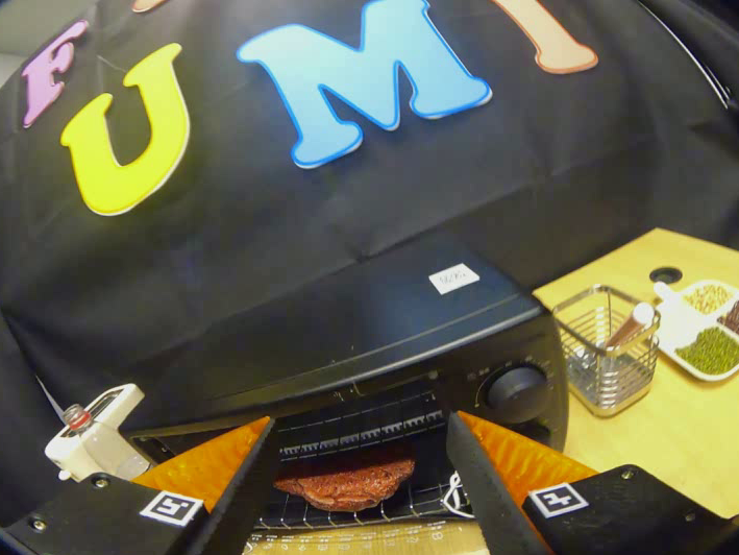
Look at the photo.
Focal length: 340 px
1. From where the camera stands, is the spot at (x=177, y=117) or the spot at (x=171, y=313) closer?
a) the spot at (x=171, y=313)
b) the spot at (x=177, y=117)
b)
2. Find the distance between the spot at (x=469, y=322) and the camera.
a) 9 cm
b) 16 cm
b)
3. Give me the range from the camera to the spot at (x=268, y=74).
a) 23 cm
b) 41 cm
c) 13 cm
b)
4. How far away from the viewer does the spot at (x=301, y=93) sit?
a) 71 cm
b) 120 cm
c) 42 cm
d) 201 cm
c)
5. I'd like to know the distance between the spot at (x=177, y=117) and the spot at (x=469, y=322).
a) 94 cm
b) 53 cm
b)
